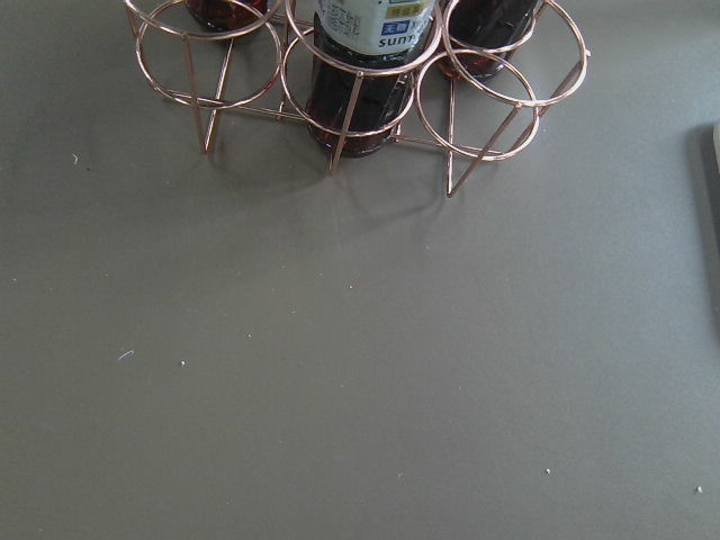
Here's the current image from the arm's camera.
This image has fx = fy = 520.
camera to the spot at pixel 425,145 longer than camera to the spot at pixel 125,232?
yes
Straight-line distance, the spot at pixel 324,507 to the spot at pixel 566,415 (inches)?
6.8 inches
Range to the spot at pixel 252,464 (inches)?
12.3 inches
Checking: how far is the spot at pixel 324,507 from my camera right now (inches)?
12.3 inches
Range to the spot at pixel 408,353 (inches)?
13.8 inches
